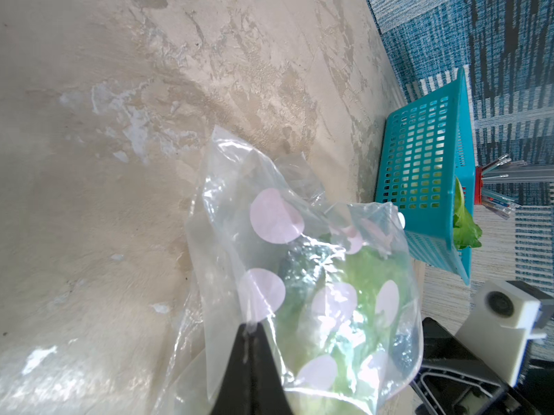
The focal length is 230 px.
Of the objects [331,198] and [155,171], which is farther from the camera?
[331,198]

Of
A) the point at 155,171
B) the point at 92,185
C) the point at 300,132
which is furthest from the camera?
the point at 300,132

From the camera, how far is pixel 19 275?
3.58 inches

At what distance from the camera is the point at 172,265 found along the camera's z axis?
145 mm

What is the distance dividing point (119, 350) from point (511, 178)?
3.146ft

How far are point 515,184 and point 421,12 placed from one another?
1.928 ft

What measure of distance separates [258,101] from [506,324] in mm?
297

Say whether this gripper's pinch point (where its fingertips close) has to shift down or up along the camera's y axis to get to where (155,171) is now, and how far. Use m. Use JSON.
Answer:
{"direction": "up", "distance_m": 0.069}

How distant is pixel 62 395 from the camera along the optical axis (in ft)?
0.343

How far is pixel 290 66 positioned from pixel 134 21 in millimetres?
146

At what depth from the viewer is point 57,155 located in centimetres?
9.9

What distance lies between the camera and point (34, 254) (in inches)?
3.71

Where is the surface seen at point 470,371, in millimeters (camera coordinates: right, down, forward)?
(175, 141, 239)

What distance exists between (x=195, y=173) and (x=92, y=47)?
0.268 ft

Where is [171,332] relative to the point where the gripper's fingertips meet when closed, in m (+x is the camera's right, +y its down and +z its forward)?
(-0.058, 0.028, 0.050)

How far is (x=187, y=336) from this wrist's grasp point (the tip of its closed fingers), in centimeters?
8.4

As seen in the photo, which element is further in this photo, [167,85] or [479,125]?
[479,125]

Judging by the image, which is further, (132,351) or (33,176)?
(132,351)

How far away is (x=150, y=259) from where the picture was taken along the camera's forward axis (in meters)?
0.134

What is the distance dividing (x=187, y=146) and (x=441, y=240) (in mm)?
333

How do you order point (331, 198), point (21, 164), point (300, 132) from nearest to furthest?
1. point (21, 164)
2. point (300, 132)
3. point (331, 198)

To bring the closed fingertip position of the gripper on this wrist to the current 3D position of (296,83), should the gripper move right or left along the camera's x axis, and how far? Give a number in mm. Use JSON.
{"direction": "right", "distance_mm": 29}

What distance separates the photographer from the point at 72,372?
0.107 meters

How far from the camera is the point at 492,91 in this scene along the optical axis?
1.740 ft

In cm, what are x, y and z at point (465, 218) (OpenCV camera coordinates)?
(35.7, 1.9, 48.9)

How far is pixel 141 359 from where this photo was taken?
0.433 feet

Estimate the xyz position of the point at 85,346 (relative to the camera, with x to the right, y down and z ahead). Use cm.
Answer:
(-9.8, 6.7, 11.1)
